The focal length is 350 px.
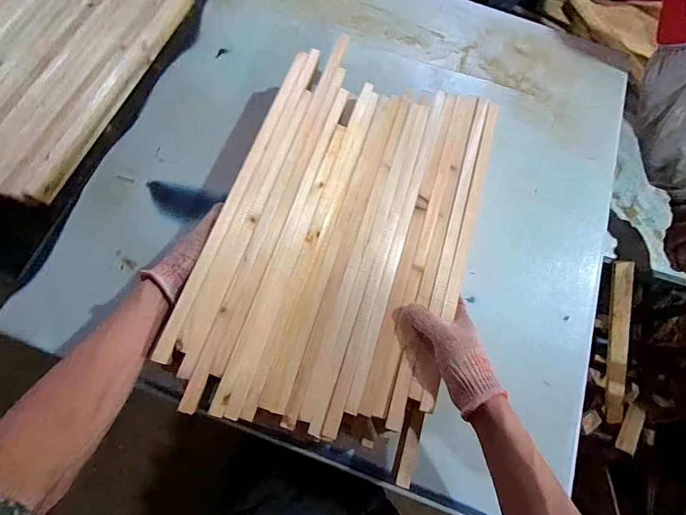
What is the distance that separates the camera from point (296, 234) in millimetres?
468

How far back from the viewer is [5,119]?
0.557 m

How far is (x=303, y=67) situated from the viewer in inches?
21.49

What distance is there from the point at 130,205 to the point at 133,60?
11.09 inches

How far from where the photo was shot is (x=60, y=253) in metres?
0.521

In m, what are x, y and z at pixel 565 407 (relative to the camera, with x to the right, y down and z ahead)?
(0.330, 0.222, 0.512)

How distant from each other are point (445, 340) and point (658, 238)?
2.620 ft

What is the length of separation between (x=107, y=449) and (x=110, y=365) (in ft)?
3.416

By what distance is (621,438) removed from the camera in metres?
0.942

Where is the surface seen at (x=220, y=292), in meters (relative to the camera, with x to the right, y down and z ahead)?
(-0.151, 0.043, 0.426)

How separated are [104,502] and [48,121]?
3.736 ft

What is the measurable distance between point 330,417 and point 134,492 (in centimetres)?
112.5

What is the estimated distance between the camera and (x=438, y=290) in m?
0.451

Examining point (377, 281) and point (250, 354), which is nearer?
point (250, 354)

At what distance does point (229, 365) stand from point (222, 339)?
0.031 meters

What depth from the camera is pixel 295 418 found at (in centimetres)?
40.6

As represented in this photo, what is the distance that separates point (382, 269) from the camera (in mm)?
463

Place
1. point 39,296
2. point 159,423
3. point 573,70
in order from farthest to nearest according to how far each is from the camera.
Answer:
point 159,423 → point 573,70 → point 39,296

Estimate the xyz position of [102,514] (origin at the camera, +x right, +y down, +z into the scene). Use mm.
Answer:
(-740, 790, 1063)

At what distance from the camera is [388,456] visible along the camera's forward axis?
1.543 ft

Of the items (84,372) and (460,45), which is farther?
(460,45)

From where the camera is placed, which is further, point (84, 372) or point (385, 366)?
point (385, 366)

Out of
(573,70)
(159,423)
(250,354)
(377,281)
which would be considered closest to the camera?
(250,354)
